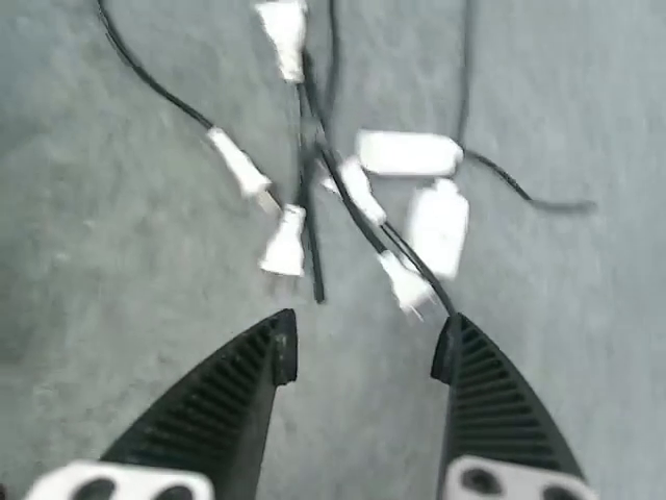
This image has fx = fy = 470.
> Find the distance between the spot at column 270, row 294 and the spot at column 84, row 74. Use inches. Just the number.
5.8
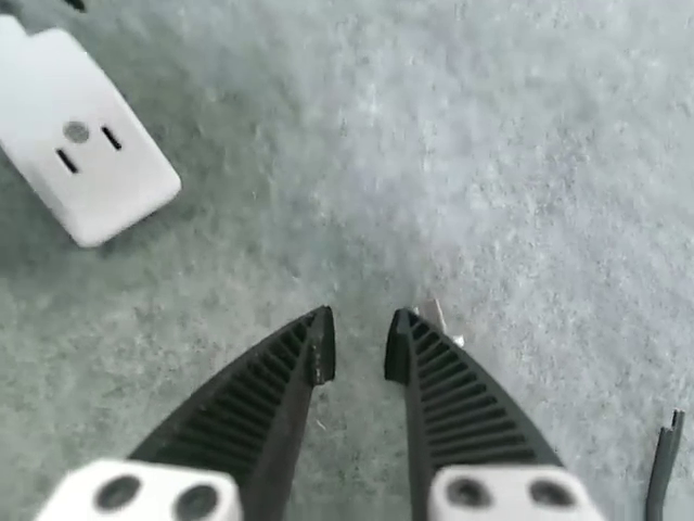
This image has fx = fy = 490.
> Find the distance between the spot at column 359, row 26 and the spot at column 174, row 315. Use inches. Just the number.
6.0
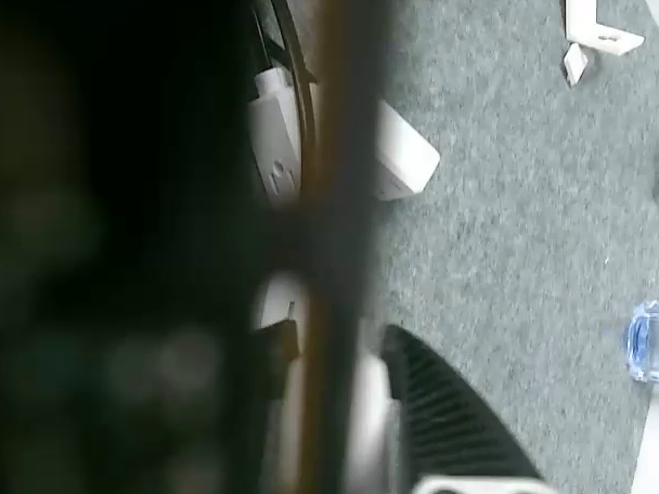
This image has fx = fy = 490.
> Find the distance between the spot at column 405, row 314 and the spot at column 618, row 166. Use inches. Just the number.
9.0
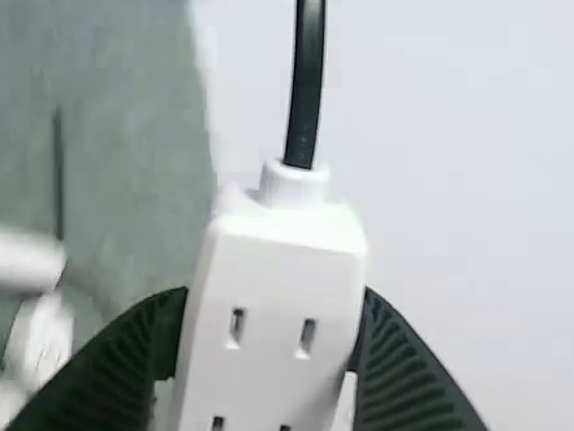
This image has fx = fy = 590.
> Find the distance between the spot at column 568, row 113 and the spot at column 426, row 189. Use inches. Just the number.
5.3
